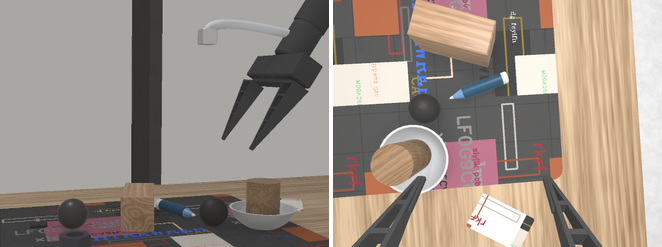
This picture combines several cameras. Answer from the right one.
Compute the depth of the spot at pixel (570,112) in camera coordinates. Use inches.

10.0

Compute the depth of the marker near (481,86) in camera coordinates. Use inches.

9.1

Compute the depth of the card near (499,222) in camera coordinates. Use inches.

9.8

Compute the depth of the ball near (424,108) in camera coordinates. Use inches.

8.1

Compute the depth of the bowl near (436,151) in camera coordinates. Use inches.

9.5

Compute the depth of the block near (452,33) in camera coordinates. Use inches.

7.8

